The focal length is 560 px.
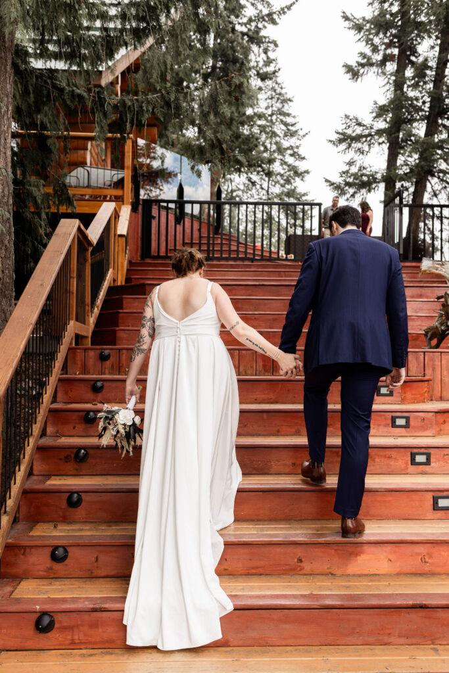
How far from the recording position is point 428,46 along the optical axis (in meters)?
15.8

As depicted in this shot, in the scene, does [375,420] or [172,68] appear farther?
[172,68]

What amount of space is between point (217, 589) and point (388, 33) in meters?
17.3

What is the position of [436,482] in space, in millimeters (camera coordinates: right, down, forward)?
(1237, 855, 3299)

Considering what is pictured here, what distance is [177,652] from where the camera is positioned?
8.09 ft

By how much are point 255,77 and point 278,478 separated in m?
18.2

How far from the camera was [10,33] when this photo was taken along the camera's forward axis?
4.11 meters

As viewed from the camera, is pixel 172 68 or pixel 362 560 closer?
pixel 362 560

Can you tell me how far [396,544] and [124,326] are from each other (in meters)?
3.26

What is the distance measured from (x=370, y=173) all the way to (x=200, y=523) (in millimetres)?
15615

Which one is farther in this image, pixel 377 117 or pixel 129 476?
pixel 377 117

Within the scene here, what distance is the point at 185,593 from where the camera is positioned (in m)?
2.47

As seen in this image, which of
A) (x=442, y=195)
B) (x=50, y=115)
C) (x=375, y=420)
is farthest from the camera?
(x=442, y=195)

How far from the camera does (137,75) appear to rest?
5.24m

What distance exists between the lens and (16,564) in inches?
114

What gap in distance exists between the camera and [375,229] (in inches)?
885

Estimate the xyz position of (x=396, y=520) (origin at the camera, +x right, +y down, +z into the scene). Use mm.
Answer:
(974, 1044, 3205)

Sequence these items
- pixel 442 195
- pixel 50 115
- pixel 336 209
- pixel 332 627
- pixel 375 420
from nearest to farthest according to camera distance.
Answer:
pixel 332 627 < pixel 336 209 < pixel 375 420 < pixel 50 115 < pixel 442 195

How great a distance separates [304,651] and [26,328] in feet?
7.09

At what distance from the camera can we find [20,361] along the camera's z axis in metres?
3.07

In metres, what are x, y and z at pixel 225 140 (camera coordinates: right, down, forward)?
(0.03, -4.11, 11.87)

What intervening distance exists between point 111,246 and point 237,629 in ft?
15.4

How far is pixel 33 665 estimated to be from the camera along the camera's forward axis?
242 centimetres
